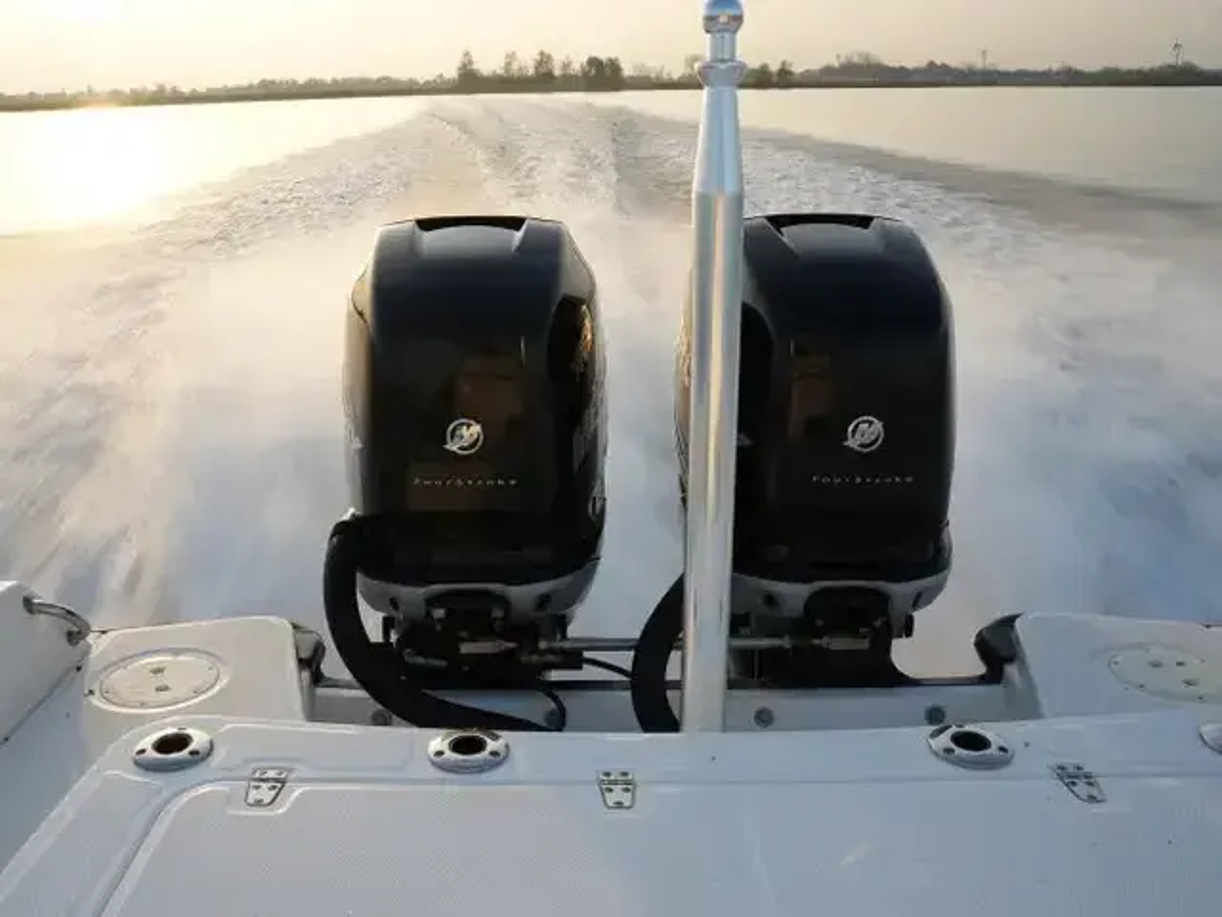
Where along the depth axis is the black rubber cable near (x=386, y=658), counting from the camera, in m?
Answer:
3.990
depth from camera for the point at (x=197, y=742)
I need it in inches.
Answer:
121.8
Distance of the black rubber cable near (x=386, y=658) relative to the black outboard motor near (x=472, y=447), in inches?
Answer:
17.7
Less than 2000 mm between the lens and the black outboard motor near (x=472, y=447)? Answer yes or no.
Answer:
no
